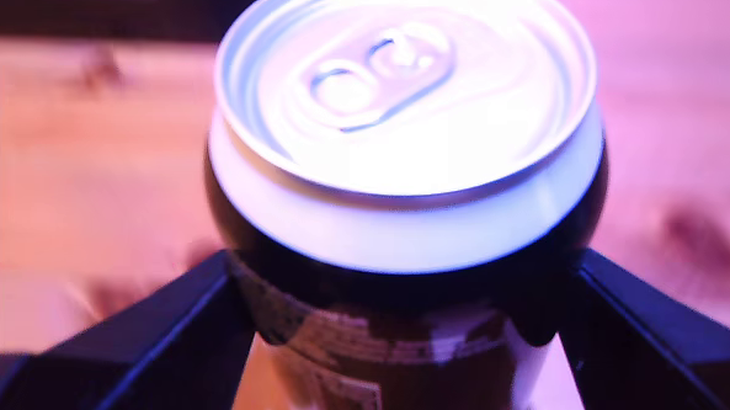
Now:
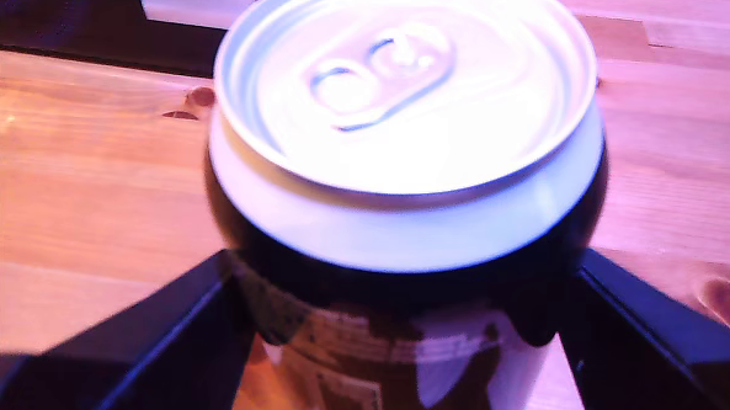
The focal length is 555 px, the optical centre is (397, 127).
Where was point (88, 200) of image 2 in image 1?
out of view
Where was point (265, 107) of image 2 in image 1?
moved
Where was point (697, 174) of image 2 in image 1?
[648, 99]
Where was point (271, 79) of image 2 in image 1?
moved
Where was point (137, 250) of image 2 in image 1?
[29, 242]
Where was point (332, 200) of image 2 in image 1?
moved
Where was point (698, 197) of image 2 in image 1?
[650, 124]
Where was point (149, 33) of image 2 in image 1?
[34, 0]
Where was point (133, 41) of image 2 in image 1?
[19, 11]
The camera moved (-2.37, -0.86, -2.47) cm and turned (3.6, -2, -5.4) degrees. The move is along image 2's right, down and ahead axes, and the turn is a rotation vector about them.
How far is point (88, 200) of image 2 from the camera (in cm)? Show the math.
Match in image 1: out of view, so can't triangulate
Estimated depth ~ 24.9 cm
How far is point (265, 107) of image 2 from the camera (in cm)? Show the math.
Match in image 1: it moved, so can't triangulate
Estimated depth ~ 8.5 cm
